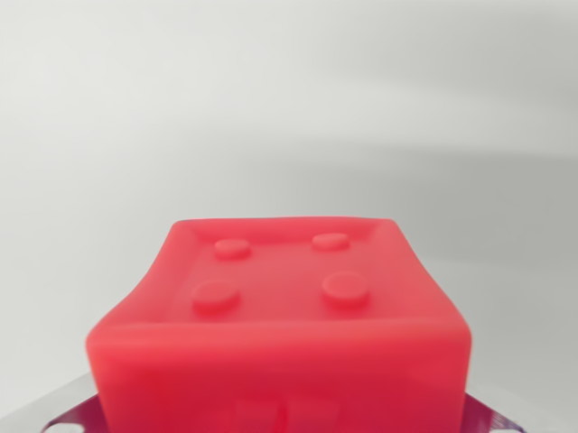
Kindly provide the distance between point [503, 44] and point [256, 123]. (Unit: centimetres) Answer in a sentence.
A string stretched from point [503, 44] to point [256, 123] would measure 12.4 centimeters.
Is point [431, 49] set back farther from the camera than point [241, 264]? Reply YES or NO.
YES
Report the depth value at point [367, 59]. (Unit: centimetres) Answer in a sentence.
In this image, the depth of point [367, 59] is roughly 22.0 centimeters.
